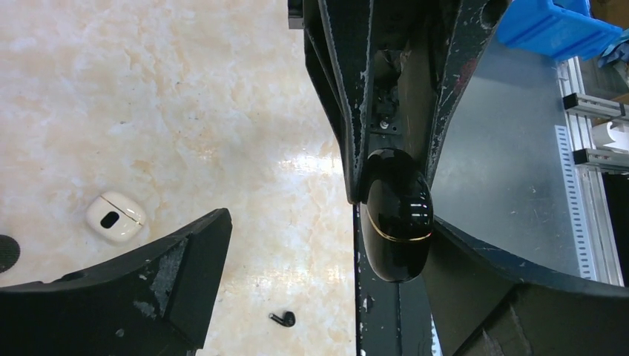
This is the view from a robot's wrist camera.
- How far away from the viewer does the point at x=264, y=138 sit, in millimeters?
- 440 mm
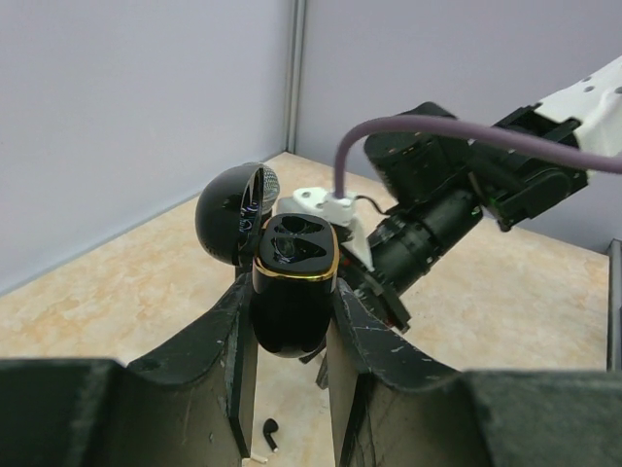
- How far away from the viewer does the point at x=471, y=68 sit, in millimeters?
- 812 mm
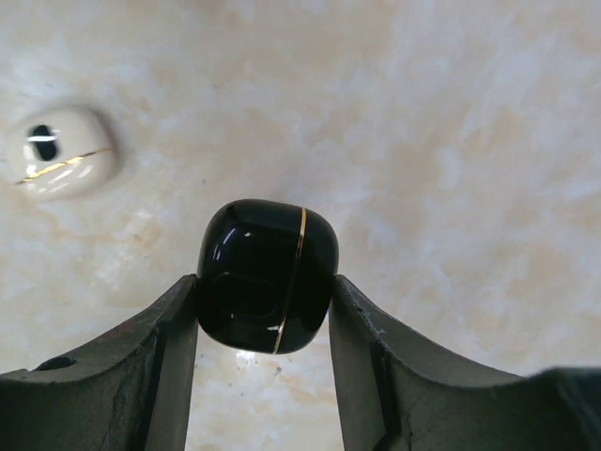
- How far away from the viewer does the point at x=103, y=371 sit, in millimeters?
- 64 mm
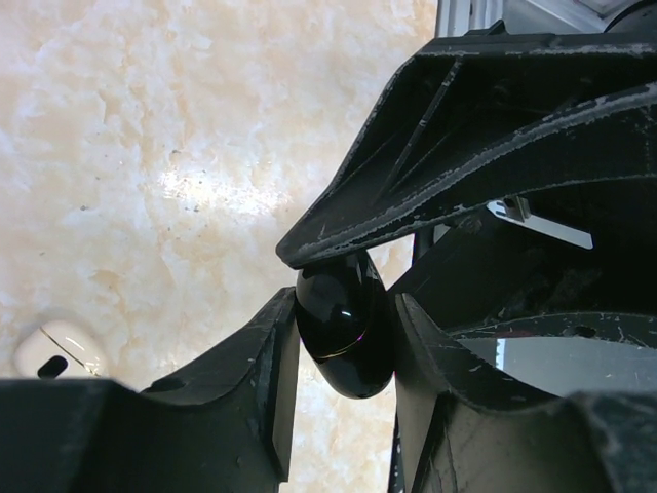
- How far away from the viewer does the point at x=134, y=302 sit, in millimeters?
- 356 mm
